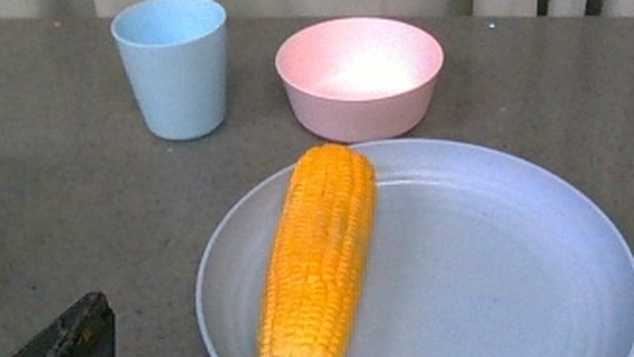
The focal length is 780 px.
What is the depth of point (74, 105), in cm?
59.6
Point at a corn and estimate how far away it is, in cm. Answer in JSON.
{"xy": [317, 268], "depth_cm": 37.4}
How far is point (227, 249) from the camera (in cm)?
41.3
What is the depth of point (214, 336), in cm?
36.4
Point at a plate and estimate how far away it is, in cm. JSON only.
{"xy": [497, 330], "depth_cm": 39.3}
